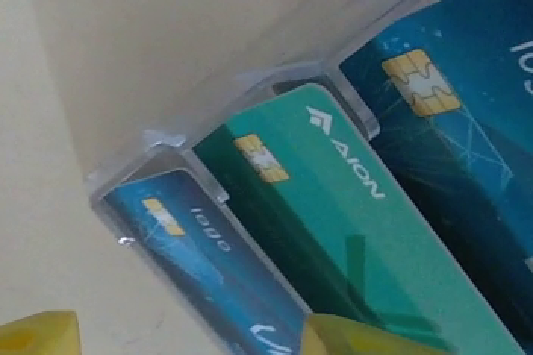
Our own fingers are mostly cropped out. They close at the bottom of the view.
how much further forward from fingertips to the blue credit card at (185, 232)
4.0 centimetres
